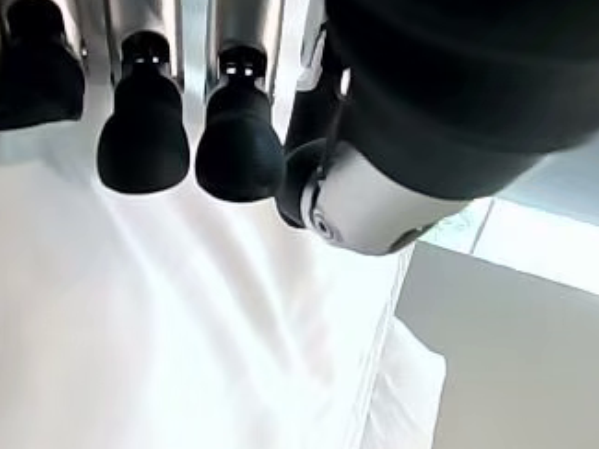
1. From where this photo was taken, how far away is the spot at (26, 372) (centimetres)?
~12.0 cm
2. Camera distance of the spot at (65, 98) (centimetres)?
~10.7 cm
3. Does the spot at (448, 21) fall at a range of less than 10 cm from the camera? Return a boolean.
True
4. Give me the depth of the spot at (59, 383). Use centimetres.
~13.0 cm
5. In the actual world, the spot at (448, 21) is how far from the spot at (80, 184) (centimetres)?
~9.8 cm
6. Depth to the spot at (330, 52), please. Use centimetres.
~11.4 cm
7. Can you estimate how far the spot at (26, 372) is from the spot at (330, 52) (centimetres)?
~9.3 cm
